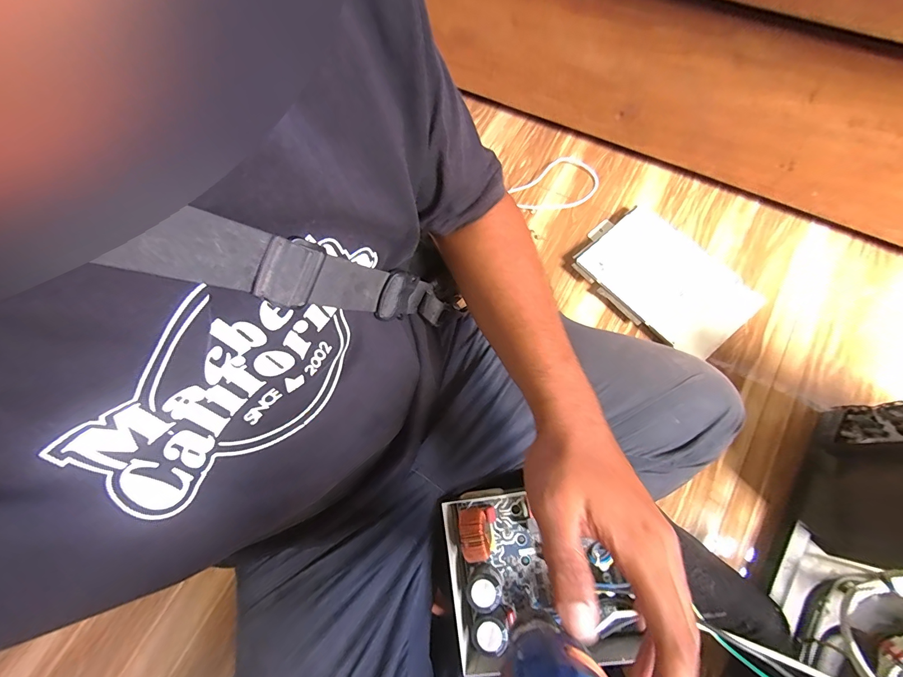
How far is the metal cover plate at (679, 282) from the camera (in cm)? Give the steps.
Edges: (594, 228), (732, 335)
Actual span ≈ 28.7 cm
Span in the image = sqrt((732 - 594)^2 + (335 - 228)^2) = 175 px
Focal length ≈ 390 px
Distance = focal length * actual span / span in the image = 390 * 28.7 / 175 = 64.0 cm
